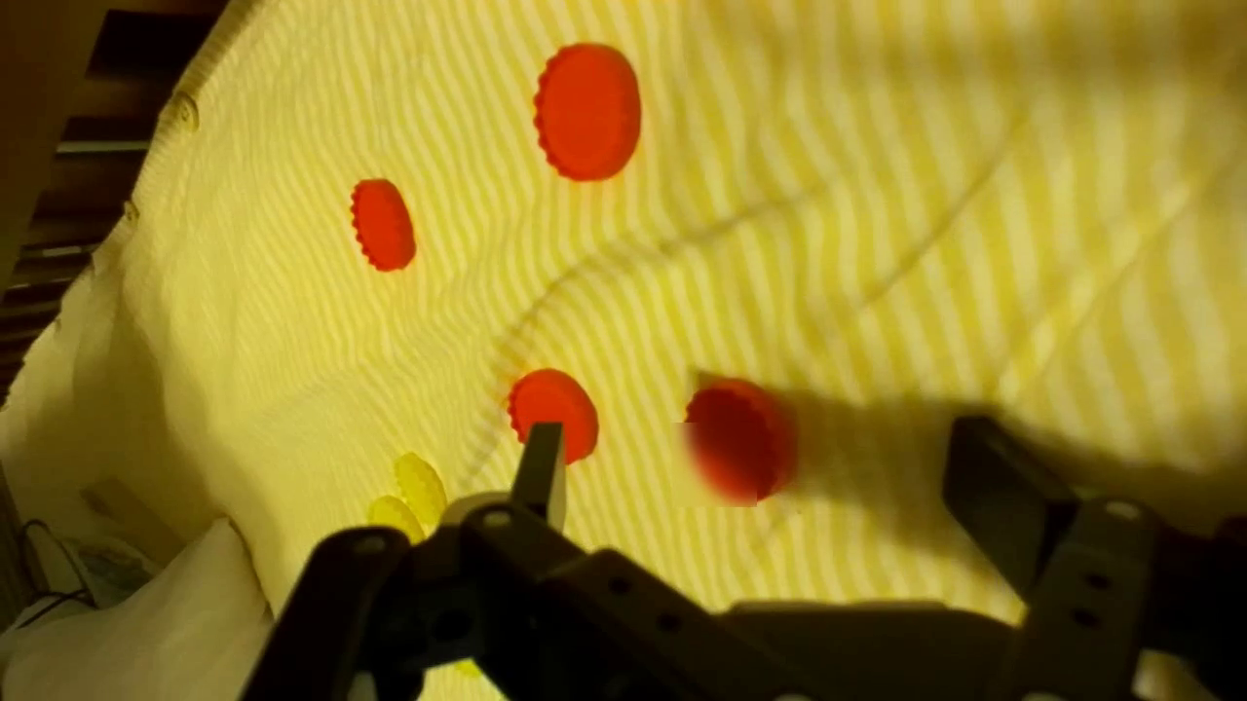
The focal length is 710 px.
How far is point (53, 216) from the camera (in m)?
0.452
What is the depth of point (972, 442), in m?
0.143
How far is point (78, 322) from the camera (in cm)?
53.5
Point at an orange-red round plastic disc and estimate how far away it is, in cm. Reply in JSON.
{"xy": [742, 440], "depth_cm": 18.1}
